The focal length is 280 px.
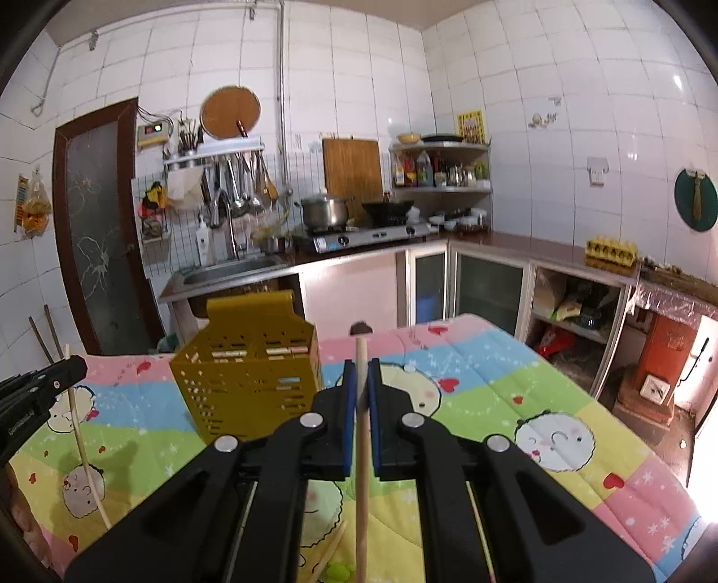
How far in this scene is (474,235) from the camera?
1.701 meters

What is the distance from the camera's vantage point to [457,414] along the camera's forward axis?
0.296 meters

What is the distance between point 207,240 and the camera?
4.443 ft

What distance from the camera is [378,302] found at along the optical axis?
1.498 metres

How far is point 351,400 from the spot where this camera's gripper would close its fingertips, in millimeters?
36

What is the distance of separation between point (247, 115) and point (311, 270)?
106.8 cm

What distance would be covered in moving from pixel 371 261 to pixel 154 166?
1.376 m

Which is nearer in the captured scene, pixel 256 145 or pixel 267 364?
pixel 267 364

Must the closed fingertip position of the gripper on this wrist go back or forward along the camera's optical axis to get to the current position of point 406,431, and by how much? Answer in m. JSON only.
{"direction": "back", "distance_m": 0.055}

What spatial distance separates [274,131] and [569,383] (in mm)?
1797

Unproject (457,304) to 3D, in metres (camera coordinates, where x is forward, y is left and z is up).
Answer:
(1.647, -0.609, -0.064)

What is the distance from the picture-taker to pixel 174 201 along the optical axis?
113.7 cm

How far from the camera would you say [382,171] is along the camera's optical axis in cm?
188.4

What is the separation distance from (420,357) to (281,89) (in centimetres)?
176.8

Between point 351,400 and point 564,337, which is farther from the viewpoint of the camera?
point 564,337

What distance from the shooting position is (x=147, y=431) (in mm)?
267

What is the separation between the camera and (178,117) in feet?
3.565

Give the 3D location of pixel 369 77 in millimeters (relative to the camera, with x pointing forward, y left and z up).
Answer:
(1615, -69, 1641)

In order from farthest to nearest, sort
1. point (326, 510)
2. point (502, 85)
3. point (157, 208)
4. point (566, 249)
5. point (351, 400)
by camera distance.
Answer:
point (502, 85) → point (566, 249) → point (157, 208) → point (326, 510) → point (351, 400)

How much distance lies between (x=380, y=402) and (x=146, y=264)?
5.620ft

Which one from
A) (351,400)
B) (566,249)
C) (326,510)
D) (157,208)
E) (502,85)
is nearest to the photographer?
(351,400)

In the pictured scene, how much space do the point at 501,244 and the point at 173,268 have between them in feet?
6.176

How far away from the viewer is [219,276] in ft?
3.656

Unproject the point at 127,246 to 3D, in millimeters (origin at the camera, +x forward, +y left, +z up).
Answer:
(1157, 1344, 275)

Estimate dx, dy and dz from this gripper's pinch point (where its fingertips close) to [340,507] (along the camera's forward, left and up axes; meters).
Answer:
(0.072, 0.019, -0.163)

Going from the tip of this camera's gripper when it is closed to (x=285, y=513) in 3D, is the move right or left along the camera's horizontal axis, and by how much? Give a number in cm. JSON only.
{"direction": "left", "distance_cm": 1.7}

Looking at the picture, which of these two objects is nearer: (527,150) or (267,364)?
(267,364)
